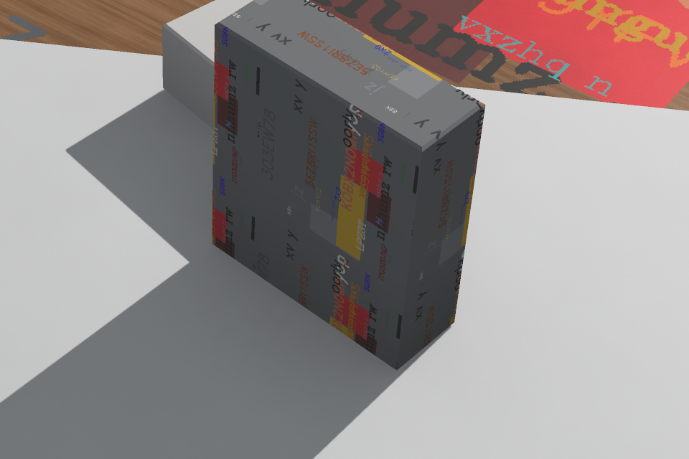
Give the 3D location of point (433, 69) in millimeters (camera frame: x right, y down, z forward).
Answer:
(29, -53, 635)

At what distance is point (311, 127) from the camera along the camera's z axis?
0.503m

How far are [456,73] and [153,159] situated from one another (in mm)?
109

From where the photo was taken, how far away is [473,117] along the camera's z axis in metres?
0.490

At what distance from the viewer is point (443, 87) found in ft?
1.622

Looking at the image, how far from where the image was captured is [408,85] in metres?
0.494

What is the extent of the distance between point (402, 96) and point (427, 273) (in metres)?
0.053

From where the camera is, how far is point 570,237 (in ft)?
1.896

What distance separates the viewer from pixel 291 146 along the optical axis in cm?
51.4

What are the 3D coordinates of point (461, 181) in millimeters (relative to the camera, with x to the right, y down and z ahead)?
(31, -13, 504)

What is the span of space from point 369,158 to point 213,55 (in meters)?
0.111

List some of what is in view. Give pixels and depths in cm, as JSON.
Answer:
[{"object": "box", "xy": [342, 173], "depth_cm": 50.4}]

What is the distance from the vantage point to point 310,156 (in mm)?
510

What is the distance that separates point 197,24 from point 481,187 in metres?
0.102

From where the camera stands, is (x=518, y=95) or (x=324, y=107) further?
(x=518, y=95)

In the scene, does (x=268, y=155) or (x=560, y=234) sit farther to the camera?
(x=560, y=234)

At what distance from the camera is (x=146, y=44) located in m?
0.636

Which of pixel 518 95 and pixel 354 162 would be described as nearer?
pixel 354 162
